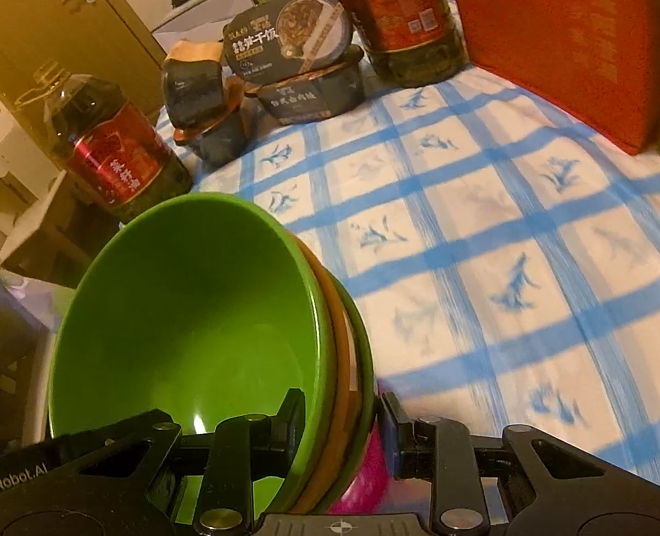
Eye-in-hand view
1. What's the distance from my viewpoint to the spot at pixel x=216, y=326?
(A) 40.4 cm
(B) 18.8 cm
B
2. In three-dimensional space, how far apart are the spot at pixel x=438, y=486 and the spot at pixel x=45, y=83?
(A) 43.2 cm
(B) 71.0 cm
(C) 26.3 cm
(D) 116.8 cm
B
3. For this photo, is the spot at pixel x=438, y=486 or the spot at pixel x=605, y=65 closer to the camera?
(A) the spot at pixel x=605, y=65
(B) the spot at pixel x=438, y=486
B
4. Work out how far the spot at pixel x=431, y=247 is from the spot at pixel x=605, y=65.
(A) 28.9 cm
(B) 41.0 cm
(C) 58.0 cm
A
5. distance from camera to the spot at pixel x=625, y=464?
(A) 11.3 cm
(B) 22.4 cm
B
